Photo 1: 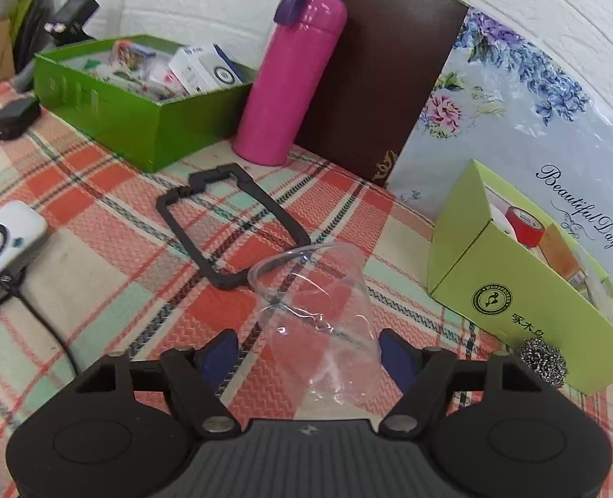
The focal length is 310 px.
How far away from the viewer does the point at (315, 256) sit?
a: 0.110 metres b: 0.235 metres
b
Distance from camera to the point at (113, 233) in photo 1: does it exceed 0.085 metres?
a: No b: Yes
b
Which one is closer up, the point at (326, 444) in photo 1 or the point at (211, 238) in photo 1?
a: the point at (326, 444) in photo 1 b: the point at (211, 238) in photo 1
a
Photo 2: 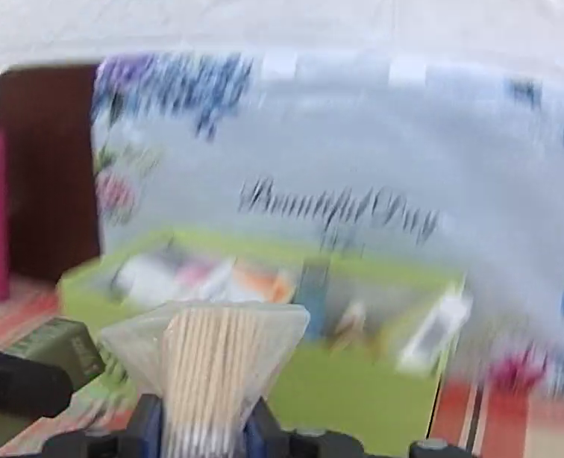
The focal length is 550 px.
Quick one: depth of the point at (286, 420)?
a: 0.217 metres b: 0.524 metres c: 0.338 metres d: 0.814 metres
c
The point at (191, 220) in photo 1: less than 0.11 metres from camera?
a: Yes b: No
b
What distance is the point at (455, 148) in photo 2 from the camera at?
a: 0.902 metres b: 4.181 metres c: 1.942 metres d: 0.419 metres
d
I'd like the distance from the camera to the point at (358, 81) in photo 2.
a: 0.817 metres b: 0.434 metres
b
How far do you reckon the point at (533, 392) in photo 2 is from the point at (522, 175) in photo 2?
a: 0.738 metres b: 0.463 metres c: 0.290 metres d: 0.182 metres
d
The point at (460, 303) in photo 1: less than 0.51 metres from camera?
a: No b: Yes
b
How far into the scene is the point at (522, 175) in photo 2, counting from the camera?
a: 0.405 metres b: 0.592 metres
a
